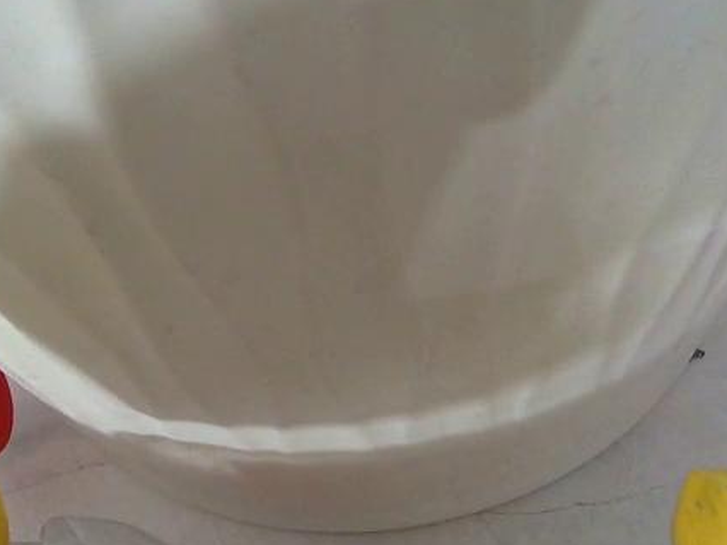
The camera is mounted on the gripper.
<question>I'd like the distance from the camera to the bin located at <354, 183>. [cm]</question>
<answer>Depth: 6.2 centimetres.</answer>
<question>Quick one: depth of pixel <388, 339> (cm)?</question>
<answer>Close to 8.4 centimetres.</answer>
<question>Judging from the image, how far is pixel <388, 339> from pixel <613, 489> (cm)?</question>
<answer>Just about 10.0 centimetres.</answer>
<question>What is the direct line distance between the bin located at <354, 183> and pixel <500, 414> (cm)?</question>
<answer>Roughly 5.9 centimetres in a straight line.</answer>
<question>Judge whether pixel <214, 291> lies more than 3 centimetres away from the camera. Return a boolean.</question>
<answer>true</answer>
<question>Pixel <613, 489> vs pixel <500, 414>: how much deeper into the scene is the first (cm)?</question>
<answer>5.0 centimetres, approximately.</answer>
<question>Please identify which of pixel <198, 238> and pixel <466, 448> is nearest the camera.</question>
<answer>Should be pixel <198, 238>.</answer>
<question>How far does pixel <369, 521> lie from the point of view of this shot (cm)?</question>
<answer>About 14.8 centimetres from the camera.</answer>
